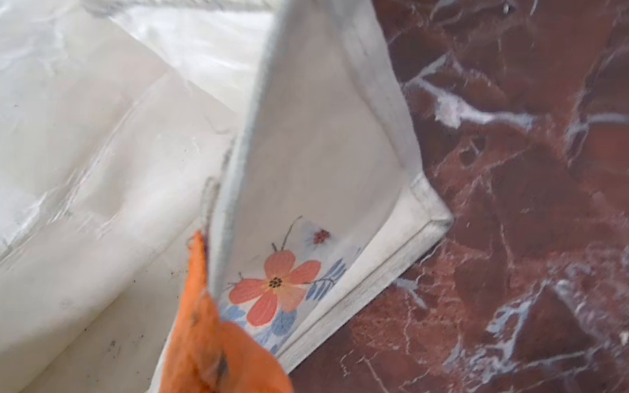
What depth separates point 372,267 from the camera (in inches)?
12.18

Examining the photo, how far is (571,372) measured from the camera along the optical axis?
0.869 ft

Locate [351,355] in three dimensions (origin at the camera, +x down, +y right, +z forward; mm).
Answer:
(98, 24, 303)

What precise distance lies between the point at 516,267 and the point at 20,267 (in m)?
0.30

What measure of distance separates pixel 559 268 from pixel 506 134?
0.09 metres

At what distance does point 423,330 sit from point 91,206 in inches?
8.47

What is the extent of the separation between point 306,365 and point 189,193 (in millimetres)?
133

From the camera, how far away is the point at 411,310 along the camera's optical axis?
299 mm

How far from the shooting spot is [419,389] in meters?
0.28

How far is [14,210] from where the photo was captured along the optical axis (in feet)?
0.78

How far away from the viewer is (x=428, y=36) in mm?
347

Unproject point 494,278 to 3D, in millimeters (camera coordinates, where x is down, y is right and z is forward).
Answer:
(48, 113, 290)

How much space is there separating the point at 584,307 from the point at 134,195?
10.99 inches

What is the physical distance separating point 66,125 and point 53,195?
0.151 feet

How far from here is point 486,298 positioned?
0.29m

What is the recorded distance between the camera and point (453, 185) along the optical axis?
12.31 inches

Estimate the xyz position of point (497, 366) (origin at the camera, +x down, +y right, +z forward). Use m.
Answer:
(0.096, 0.111, 0.276)

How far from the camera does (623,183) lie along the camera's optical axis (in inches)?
11.14
